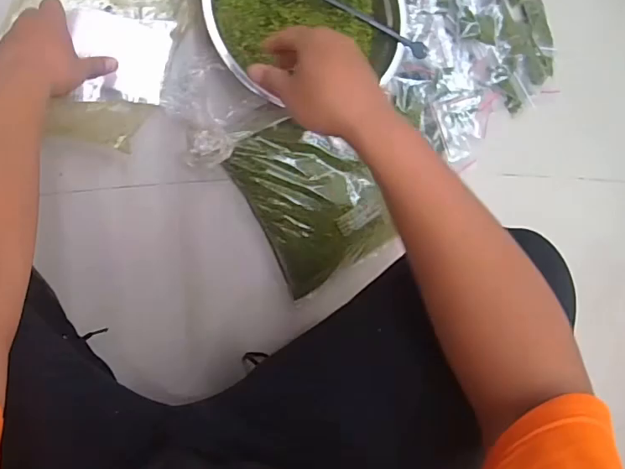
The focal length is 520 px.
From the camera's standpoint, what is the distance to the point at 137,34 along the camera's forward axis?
0.51 meters

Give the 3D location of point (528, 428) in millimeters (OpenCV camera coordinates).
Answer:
(142, 111, 288)

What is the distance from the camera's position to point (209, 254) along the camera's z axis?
2.007ft

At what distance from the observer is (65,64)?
40.0 centimetres

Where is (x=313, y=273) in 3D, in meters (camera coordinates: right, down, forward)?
(0.001, 0.046, 0.636)

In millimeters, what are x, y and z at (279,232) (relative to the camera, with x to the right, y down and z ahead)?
(-39, -1, 602)

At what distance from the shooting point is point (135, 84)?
1.701ft

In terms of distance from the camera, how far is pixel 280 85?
16.07 inches

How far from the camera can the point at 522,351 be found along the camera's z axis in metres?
0.31

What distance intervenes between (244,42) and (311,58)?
173 millimetres

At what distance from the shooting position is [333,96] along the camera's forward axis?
0.37 meters

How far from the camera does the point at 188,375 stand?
636 mm

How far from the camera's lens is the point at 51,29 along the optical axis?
40.3 centimetres
